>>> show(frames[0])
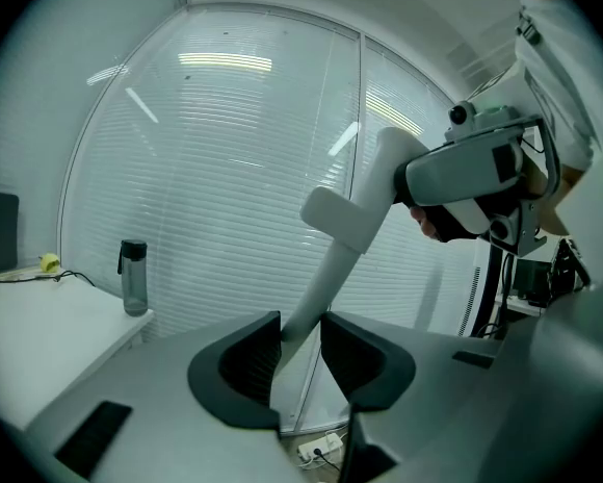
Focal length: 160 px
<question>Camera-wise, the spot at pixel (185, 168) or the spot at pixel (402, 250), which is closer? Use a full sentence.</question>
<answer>When the spot at pixel (185, 168) and the spot at pixel (402, 250) are compared by distance to the camera, the closer is the spot at pixel (185, 168).</answer>
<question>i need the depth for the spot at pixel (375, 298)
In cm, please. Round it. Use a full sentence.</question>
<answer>The distance between the camera and the spot at pixel (375, 298) comes out to 57 cm.</answer>
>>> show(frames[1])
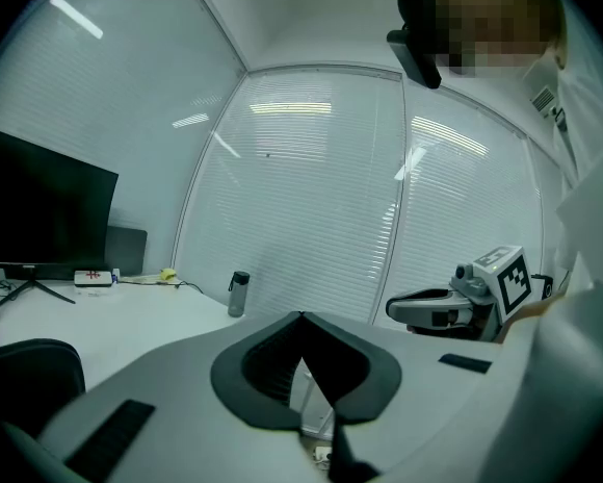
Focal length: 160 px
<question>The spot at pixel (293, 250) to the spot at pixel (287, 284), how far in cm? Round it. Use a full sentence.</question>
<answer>A straight line from the spot at pixel (293, 250) to the spot at pixel (287, 284) would be 16 cm long.</answer>
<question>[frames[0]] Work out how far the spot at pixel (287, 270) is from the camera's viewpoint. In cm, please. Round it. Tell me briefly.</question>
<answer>The spot at pixel (287, 270) sits 49 cm from the camera.</answer>
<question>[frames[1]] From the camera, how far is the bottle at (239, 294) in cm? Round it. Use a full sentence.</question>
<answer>By my estimate, the bottle at (239, 294) is 63 cm from the camera.</answer>
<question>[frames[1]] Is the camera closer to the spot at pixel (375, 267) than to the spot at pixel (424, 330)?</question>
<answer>no</answer>
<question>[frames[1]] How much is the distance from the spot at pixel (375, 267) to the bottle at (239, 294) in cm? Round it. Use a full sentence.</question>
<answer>The real-world distance between the spot at pixel (375, 267) and the bottle at (239, 294) is approximately 59 cm.</answer>
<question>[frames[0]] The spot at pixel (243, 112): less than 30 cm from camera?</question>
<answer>no</answer>
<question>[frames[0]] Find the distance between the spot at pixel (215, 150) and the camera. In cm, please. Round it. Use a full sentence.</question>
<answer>The camera sees the spot at pixel (215, 150) at a depth of 41 cm.</answer>
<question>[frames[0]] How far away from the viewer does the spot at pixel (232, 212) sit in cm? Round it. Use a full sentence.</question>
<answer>In camera coordinates, the spot at pixel (232, 212) has a depth of 44 cm.</answer>
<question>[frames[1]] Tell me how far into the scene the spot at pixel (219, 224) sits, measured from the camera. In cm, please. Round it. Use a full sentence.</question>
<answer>Seen from the camera, the spot at pixel (219, 224) lies at a depth of 82 cm.</answer>
